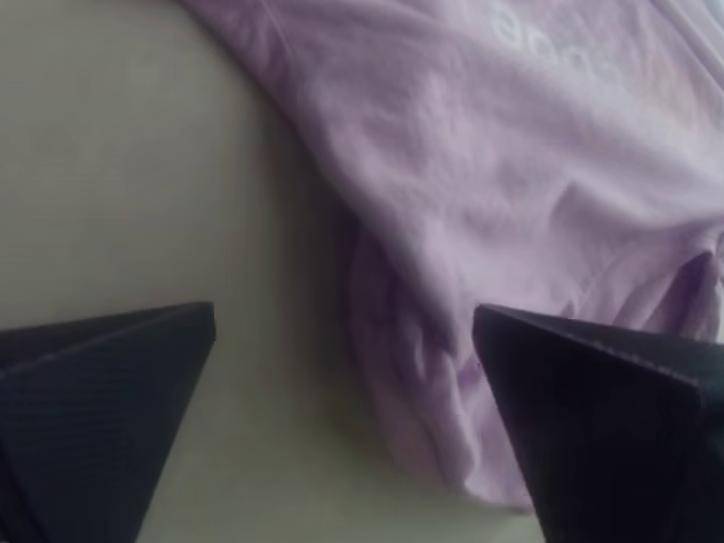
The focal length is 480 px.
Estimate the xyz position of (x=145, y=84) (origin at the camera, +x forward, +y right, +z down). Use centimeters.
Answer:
(12.7, -6.7, -5.6)

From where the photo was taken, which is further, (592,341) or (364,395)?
(364,395)

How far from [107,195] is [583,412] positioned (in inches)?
5.16

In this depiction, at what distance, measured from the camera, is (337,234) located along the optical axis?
5.79 inches

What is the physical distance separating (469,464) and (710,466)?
0.095 m

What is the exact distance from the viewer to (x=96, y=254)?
0.123 m

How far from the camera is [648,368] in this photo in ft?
0.184

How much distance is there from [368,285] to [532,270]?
0.067 meters

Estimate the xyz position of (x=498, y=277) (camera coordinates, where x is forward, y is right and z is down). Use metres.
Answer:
(0.160, 0.047, 0.003)

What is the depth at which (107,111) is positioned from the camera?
0.404 feet

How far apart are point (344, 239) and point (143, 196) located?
0.063 metres

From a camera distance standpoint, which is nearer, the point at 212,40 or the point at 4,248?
the point at 4,248

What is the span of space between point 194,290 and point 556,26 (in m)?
0.188

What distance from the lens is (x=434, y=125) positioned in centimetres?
13.7

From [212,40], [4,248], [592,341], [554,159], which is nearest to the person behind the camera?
[592,341]

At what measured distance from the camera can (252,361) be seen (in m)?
0.137

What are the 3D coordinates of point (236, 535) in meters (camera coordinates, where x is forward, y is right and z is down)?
(0.134, -0.039, 0.087)

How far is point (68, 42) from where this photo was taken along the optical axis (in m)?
0.118

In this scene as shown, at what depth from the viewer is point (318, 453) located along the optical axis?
14.3cm

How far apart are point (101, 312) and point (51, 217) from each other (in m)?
0.032

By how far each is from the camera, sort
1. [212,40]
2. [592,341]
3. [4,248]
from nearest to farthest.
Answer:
[592,341], [4,248], [212,40]

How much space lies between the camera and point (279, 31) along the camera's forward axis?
140 millimetres

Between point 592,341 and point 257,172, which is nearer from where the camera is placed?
point 592,341
